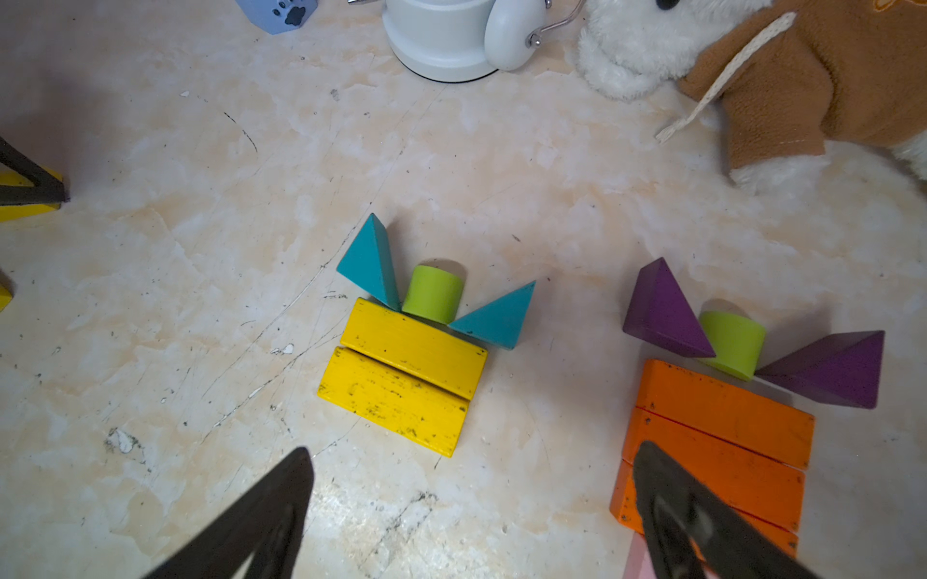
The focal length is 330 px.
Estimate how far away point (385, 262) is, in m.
0.208
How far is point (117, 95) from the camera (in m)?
0.269
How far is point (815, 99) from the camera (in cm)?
18.4
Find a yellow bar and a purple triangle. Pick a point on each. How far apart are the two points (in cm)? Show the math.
Yellow bar: pixel (400, 403), depth ~ 19.3 cm
Purple triangle: pixel (661, 320), depth ~ 18.2 cm
Gap in the image plane ~ 15.5 cm
Depth gap = 19.3 - 18.2 = 1.1 cm
Distance = sqrt(gap in the image plane**2 + depth gap**2) = sqrt(15.5**2 + 1.1**2) = 15.5 cm
